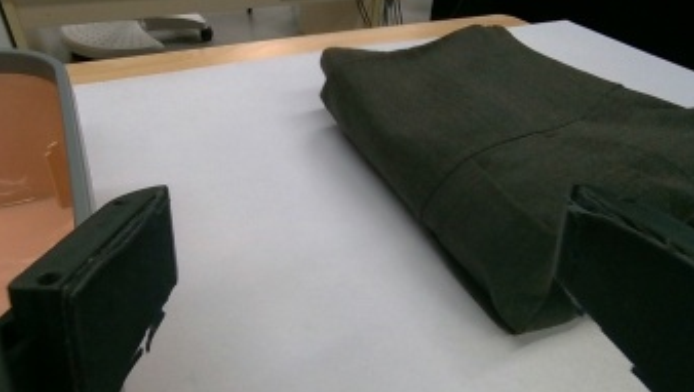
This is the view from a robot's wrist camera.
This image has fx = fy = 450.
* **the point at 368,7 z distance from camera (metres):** 1.642
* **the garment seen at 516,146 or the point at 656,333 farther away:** garment seen at 516,146
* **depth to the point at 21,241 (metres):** 0.228
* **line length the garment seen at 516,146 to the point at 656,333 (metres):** 0.188
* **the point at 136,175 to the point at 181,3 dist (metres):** 1.251
